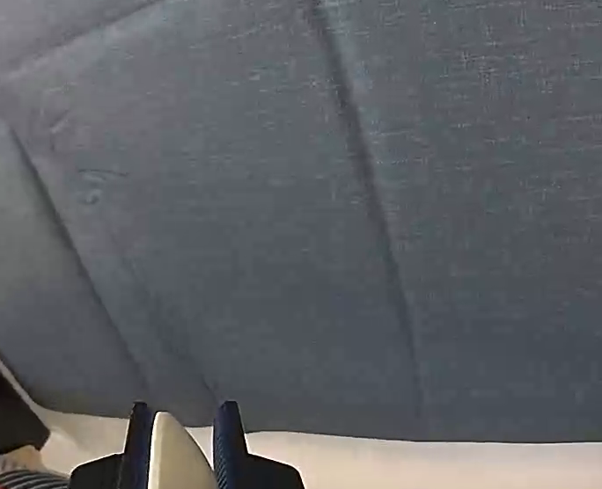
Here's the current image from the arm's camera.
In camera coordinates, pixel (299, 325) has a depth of 31 centimeters.
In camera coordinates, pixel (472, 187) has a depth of 23 centimeters.
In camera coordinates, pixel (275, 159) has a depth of 25 centimeters.
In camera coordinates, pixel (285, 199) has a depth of 26 centimeters.
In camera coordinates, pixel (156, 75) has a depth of 24 centimeters.
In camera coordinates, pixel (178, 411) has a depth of 41 centimeters.
